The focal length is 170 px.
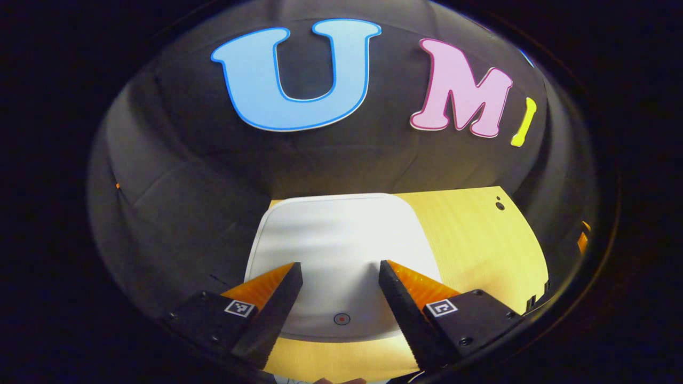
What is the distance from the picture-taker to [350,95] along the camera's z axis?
0.939ft

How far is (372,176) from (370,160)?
83mm

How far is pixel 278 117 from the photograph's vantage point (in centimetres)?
30.4

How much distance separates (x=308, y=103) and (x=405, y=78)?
214 mm

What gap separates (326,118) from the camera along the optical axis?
0.32 m

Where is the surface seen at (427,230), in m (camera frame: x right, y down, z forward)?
(0.290, 0.132, 0.520)

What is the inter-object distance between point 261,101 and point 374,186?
45.3cm

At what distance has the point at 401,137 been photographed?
15.42 inches

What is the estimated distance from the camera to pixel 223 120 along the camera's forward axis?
0.920 ft

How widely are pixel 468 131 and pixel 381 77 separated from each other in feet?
1.02

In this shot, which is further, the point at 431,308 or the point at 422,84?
the point at 422,84

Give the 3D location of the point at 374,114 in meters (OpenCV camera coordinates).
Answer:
(0.072, -0.206, 0.332)

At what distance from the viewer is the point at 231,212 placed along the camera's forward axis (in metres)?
0.55

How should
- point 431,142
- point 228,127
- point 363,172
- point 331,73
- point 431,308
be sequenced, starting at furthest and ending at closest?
1. point 363,172
2. point 431,142
3. point 228,127
4. point 331,73
5. point 431,308

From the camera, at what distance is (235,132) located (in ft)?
1.04

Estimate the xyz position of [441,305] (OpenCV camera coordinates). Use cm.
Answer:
(5.2, 6.5, 6.0)

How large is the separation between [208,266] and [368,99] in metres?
0.84

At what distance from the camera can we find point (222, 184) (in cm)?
44.4

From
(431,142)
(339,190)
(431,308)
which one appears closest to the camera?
(431,308)

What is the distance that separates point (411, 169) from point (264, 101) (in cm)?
46.6

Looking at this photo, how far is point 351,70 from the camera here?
9.38 inches

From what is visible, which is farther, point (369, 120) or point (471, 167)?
point (471, 167)

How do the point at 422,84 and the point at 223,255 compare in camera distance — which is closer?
the point at 422,84
